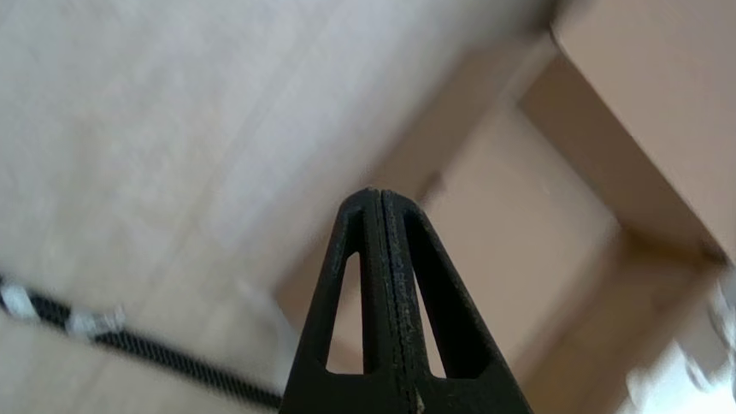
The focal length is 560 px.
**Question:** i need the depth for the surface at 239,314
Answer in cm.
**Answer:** Maybe 41 cm.

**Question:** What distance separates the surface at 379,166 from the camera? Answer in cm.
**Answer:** I'd estimate 44 cm.

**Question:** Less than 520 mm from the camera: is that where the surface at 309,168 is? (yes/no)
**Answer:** yes

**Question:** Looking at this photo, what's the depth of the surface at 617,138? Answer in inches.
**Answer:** Around 18 in.

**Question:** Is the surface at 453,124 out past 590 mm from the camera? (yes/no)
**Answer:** no

